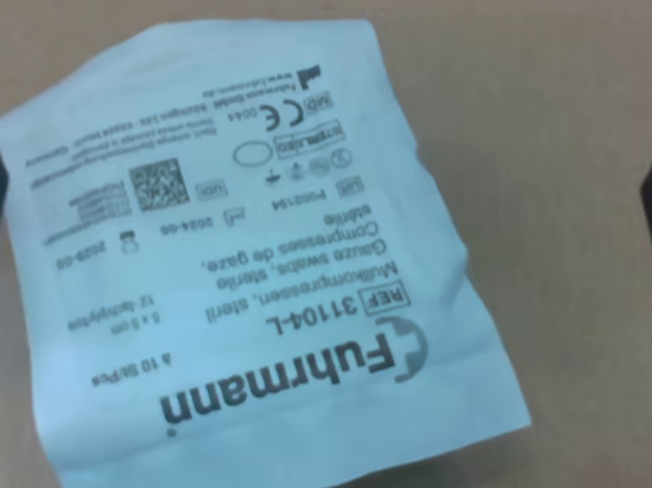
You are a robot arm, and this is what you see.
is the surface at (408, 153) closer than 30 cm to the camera yes
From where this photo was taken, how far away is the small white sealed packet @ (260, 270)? Depth: 14.6 cm.
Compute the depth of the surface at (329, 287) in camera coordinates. It's about 14.5 cm away.
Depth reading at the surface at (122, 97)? Looks like 16.2 cm.
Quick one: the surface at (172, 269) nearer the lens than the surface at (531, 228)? yes
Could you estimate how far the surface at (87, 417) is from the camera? Looks like 13.6 cm.
